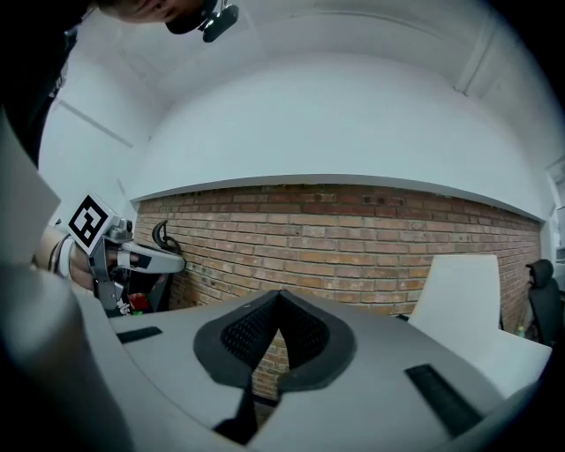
Looking through the camera, the point at <385, 266> is about 518 mm away.
The distance separating the point at <391, 133> and the point at <167, 146> is roughly 1837 mm.
Judging by eye, the point at <198, 259> is 795 mm from the camera.
The point at <391, 133> appears at a camera distance of 479 mm.
